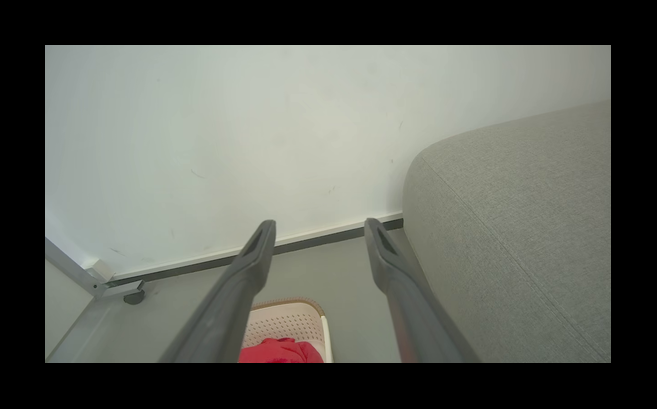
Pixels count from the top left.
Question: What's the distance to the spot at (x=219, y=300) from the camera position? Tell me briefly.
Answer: Looks like 7.1 cm.

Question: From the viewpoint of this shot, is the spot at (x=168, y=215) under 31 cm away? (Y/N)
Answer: N.

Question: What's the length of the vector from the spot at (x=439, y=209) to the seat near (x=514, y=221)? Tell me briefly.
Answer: Just about 11.8 cm.

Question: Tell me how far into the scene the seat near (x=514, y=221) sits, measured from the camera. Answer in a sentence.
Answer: I'd say 25.7 cm.

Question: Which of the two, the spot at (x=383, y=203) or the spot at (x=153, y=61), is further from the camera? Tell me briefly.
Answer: The spot at (x=383, y=203).

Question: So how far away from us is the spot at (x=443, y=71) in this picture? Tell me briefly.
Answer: Estimated at 52.4 cm.

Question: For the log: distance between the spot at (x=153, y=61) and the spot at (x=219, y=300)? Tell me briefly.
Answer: Close to 66.3 cm.

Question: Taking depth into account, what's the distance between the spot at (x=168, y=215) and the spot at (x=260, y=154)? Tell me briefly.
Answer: Estimated: 38.0 cm.

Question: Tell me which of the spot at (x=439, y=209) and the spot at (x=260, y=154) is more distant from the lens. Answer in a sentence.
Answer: The spot at (x=260, y=154) is deeper.

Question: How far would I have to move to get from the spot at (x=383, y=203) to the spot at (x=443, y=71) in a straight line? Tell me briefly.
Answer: About 36.1 cm.

